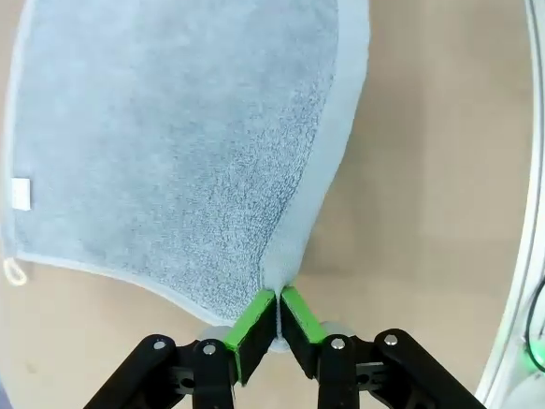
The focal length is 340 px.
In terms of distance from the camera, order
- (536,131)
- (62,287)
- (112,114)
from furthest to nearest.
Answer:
(536,131) → (62,287) → (112,114)

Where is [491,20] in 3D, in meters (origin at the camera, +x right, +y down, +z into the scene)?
(0.164, -0.142, 0.192)

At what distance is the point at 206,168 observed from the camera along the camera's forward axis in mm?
238

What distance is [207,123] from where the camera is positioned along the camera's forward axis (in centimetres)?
23.3

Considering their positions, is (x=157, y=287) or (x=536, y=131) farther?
(x=536, y=131)

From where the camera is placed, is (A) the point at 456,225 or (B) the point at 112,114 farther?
(B) the point at 112,114

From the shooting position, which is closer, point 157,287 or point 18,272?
point 157,287

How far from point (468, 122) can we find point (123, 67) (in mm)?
264

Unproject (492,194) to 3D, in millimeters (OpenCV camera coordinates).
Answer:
(160, -9, 211)

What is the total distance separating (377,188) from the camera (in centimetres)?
22.6

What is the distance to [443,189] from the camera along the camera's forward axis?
218 millimetres

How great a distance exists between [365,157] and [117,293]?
23.4cm

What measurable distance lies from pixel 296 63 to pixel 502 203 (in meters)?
0.179

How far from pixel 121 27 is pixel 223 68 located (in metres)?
0.105

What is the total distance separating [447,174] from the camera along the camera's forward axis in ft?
0.708

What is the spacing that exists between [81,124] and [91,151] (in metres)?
0.026

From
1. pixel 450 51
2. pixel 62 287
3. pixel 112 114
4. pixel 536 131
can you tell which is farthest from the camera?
pixel 536 131

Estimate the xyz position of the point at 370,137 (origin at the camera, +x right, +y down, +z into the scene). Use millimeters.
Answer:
(66, -46, 221)

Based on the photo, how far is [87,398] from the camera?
0.305m

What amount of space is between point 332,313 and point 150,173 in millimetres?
173

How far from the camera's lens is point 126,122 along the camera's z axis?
245 millimetres

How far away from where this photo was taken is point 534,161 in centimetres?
32.3

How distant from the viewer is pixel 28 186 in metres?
0.273
